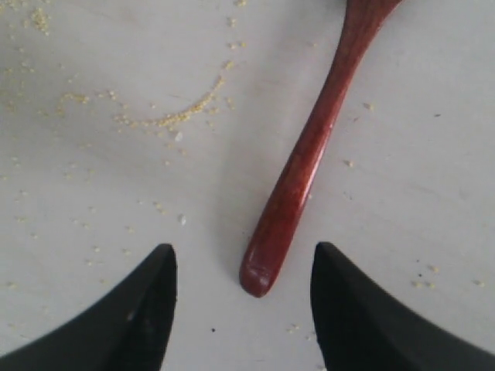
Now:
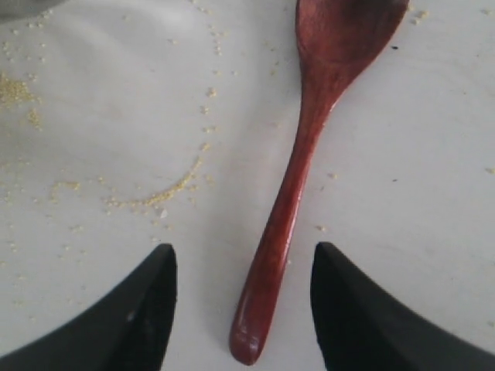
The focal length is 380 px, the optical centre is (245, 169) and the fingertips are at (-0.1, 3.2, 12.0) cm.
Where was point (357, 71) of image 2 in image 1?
out of view
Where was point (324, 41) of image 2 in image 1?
out of view
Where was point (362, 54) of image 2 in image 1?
out of view
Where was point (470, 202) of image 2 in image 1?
out of view
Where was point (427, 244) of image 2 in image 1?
[462, 188]
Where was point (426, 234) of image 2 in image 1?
[464, 177]
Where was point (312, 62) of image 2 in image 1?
out of view
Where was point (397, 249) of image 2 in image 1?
[430, 190]
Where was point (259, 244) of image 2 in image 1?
[280, 177]
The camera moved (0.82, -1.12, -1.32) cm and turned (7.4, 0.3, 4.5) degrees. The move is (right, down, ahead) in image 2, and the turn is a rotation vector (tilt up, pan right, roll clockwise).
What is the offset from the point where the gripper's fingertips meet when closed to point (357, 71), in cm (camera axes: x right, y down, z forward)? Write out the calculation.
Match in image 1: out of view, so can't triangulate
Depth by eye: about 15.3 cm
Right of the camera = (x - centre x) * depth / focal length = (357 - 245) * 15.3 / 380 = 4.5 cm
Down from the camera = (y - centre y) * depth / focal length = (71 - 169) * 15.3 / 380 = -3.9 cm
Offset = (right, down, depth) - fingertips = (4.5, -3.9, 15.3) - (-0.1, 3.2, 12.0) = (4.6, -7.1, 3.3) cm
If I closed now, would that point be between the fingertips? no
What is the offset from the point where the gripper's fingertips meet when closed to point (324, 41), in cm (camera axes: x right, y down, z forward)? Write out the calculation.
Match in image 1: out of view, so can't triangulate
Depth by eye: about 15.5 cm
Right of the camera = (x - centre x) * depth / focal length = (324 - 245) * 15.5 / 380 = 3.2 cm
Down from the camera = (y - centre y) * depth / focal length = (41 - 169) * 15.5 / 380 = -5.2 cm
Offset = (right, down, depth) - fingertips = (3.2, -5.2, 15.5) - (-0.1, 3.2, 12.0) = (3.3, -8.4, 3.5) cm
If I closed now, would that point be between the fingertips? no
